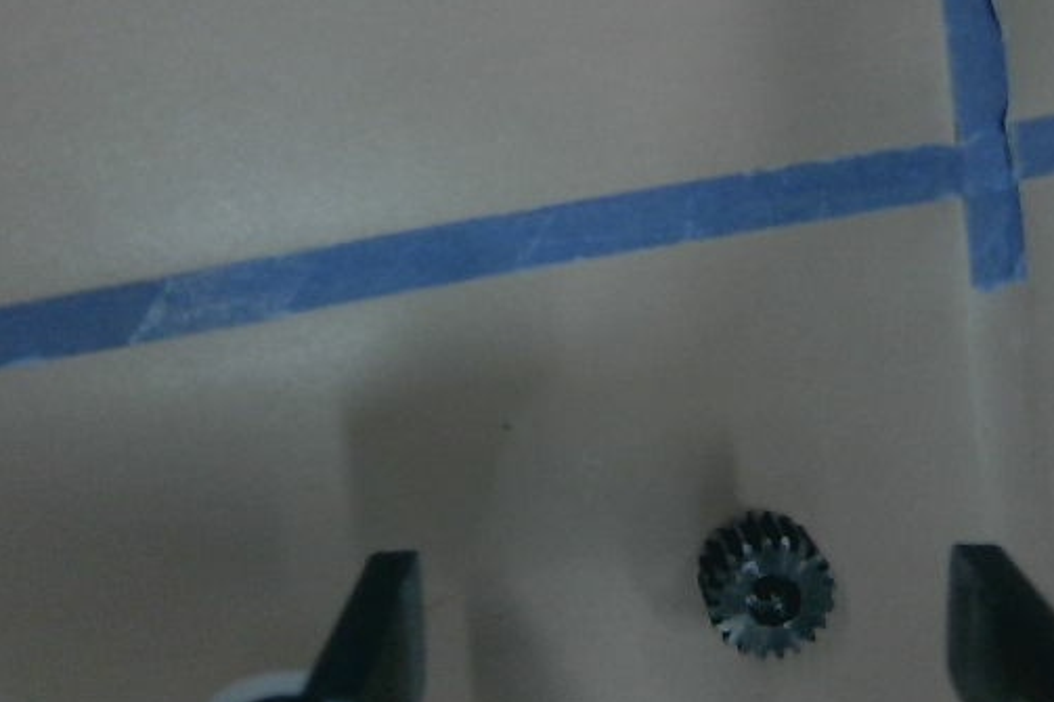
the small black toothed bearing gear @ (763, 577) width estimate ... 0.021m.
